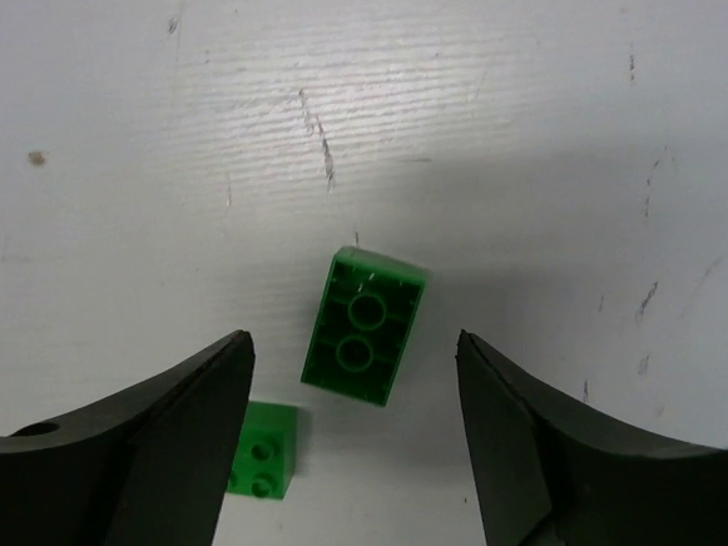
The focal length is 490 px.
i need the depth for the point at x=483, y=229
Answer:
Around 17.7 cm
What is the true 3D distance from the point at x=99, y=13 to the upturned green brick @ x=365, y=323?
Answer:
Around 14.3 cm
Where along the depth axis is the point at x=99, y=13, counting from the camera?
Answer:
Around 17.6 cm
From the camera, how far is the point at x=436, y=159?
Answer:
Around 17.4 cm
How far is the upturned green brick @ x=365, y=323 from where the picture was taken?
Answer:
Around 16.6 cm
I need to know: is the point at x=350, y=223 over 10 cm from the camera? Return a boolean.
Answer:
True
